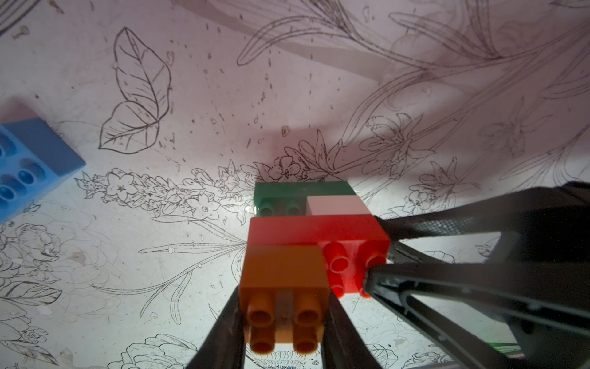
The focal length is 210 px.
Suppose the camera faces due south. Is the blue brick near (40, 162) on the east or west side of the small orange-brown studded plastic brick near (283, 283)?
east
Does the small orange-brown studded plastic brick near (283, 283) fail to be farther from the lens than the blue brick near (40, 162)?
yes
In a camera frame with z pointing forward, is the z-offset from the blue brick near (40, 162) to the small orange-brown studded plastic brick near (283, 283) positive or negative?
negative
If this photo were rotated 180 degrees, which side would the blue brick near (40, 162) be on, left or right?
right
